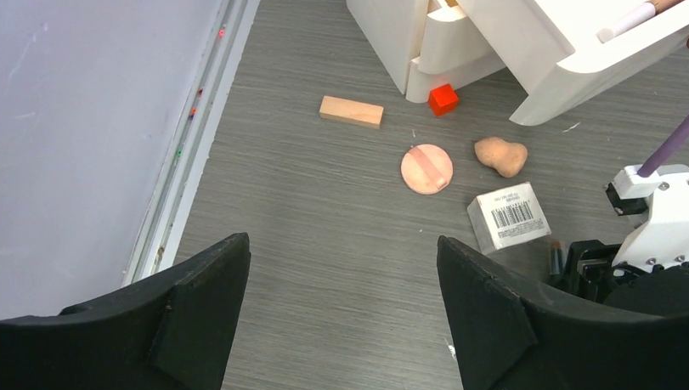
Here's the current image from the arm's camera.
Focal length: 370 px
**Question:** Find the distance between pixel (109, 232) and the camera. Give it in mm. Just the number.
**Answer:** 427

**Question:** please estimate depth for pixel (392, 171)
Give it in mm. Just the number.
**Answer:** 430

**Question:** Depth estimate for pixel (296, 191), please. Give it in mm. Just the number.
**Answer:** 432

